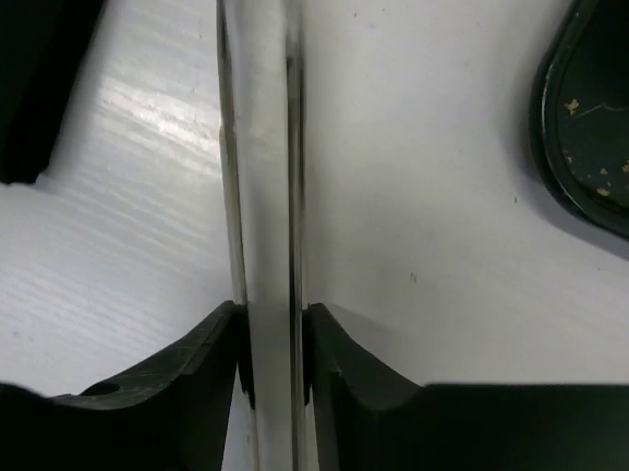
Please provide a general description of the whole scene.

A long, silvery strip-like object runs vertically through the view, with black gripper fingers on either side of it near the bottom. Beneath it is a pale, shiny surface with a few small dark marks. A black object is partly visible at the upper left, and a dark item with a rounded rim and yellowish specks is at the right.

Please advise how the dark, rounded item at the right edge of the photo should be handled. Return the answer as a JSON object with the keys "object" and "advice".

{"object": "dark item with a rounded rim", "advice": "Hold it by the rim and keep it level so that the small yellowish specks on it do not fall off."}

Say whether the point @ column 585, row 131 is less than 60 mm from the pincer tips. Return a boolean.

False

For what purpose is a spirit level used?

A spirit level is used to check whether a surface is horizontal or vertical.

What's the forward offset of the metal utensil @ column 259, row 164 from the fingertips along the tool axis? Measure in mm. Roughly is fine. Answer in a sentence.

The gripper's remaining advance to be level with the metal utensil @ column 259, row 164 is 37 mm.

Are the gripper and the metal utensil @ column 259, row 164 aligned to within 20 mm? Return a boolean.

False

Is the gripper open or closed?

Closed around a silvery object.

